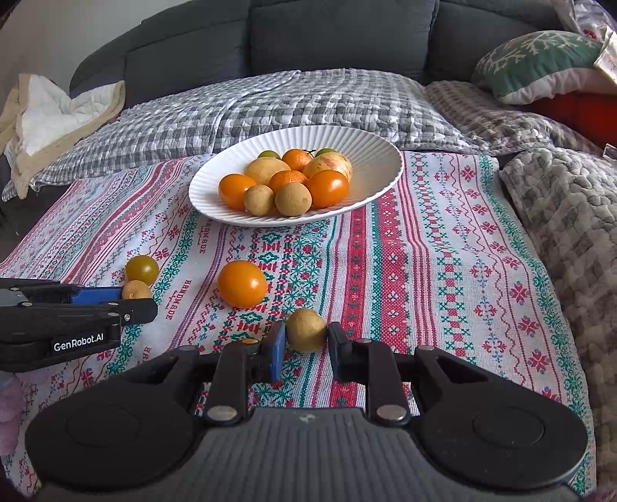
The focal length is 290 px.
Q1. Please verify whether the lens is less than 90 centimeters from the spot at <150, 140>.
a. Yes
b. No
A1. a

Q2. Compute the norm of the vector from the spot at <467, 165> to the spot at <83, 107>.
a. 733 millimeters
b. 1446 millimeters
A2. b

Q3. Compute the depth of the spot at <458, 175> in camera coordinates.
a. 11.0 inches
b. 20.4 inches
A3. a

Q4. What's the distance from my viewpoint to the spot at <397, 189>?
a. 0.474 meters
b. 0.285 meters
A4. b

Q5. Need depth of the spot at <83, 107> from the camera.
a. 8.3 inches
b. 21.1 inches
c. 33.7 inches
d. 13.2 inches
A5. c

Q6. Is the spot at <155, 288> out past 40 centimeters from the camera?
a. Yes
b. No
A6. b

